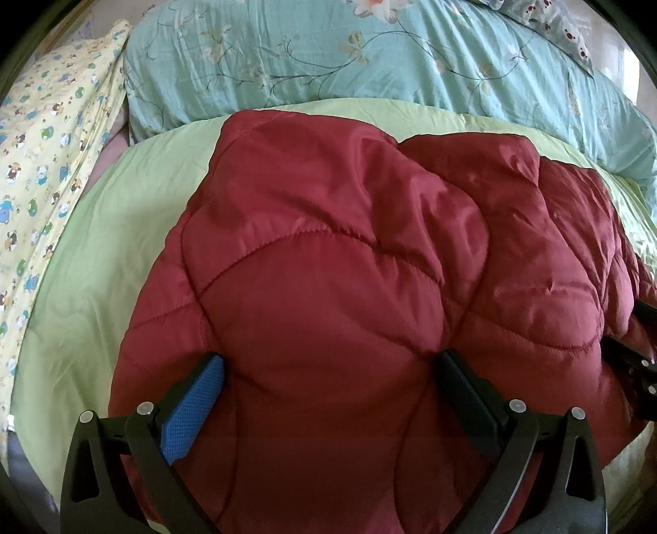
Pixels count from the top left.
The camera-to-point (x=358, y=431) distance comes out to 9.2 cm.
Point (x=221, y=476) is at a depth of 7.8 cm.
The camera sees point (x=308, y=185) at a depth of 13.0 cm.
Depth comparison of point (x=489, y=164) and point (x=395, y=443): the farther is point (x=489, y=164).
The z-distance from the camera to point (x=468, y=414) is 7.6 cm.
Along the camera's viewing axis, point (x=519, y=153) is 15.6 cm out.
